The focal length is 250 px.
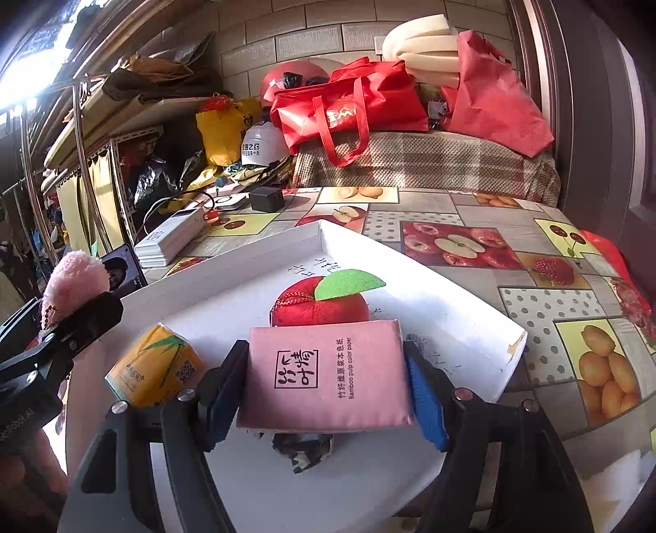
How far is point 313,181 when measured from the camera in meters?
0.664

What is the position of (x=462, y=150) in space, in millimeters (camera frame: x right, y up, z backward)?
(328, 304, -482)

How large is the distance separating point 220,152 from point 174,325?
759 millimetres

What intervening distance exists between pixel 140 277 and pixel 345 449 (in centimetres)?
29.0

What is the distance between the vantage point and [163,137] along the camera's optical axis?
835mm

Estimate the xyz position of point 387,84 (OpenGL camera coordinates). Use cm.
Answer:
(14.9, 45.8, -45.6)

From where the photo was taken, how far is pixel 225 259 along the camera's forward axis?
0.811 ft

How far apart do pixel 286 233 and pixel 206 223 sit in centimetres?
25.7

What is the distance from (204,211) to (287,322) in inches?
15.03

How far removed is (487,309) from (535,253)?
0.217 metres

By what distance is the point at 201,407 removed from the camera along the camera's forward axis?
0.217ft

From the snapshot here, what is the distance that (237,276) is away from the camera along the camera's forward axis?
25.9 cm

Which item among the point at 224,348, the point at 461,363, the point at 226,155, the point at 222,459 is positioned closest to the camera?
the point at 222,459

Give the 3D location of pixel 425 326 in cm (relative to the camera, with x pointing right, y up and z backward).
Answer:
(8.1, -3.9, -19.0)

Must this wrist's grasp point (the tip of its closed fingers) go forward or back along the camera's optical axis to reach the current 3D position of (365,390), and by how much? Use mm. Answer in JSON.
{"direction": "back", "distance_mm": 39}

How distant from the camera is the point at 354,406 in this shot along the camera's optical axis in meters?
0.086

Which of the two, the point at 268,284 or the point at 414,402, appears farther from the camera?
the point at 268,284

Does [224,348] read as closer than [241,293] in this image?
Yes

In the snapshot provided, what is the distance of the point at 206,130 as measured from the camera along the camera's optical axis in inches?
27.00

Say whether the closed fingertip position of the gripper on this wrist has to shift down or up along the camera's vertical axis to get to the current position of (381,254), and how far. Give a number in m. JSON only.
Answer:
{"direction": "up", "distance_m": 0.058}

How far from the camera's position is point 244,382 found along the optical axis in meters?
0.095

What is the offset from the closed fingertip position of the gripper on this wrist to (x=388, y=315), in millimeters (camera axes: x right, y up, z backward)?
(52, 5, -76)

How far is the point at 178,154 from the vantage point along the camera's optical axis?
829 mm

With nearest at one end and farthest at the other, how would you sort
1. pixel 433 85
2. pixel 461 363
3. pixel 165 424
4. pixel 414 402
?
1. pixel 165 424
2. pixel 414 402
3. pixel 461 363
4. pixel 433 85

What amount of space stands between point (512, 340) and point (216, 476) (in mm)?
205

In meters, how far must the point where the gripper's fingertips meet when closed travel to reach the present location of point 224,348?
0.106

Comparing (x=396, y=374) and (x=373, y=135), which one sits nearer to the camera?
(x=396, y=374)
